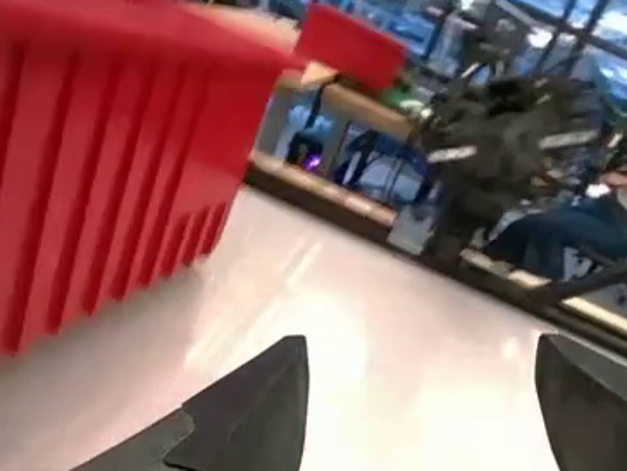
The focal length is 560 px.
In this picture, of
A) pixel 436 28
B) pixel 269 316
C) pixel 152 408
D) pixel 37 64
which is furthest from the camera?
pixel 436 28

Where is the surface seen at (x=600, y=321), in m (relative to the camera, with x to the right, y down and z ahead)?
(0.449, 0.134, 0.825)

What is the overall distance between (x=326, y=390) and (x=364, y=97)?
197.0cm

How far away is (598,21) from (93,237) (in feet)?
15.60

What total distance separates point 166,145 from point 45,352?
173 millimetres

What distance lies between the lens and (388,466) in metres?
0.42

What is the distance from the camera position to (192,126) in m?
0.42

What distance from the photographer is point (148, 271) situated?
1.525 ft

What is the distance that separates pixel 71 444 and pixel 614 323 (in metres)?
0.79

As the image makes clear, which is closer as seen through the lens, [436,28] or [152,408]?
[152,408]

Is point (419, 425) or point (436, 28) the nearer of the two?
point (419, 425)

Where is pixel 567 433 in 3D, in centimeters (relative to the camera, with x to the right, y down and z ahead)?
(4.2, 3.2, 8.6)

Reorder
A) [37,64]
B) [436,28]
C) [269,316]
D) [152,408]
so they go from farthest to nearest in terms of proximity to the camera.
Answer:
1. [436,28]
2. [269,316]
3. [152,408]
4. [37,64]

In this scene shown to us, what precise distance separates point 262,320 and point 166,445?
1.621 feet

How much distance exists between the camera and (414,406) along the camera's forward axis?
0.50 metres

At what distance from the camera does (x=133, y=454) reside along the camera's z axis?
2.49 inches

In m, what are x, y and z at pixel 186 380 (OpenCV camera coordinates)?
(-0.097, 0.112, 0.436)

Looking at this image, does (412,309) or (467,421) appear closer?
(467,421)

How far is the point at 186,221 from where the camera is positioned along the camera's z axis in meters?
0.49

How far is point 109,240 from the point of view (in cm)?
38.8

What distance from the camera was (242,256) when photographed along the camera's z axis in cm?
67.5

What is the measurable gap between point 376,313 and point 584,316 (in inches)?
15.26

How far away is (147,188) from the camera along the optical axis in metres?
0.41
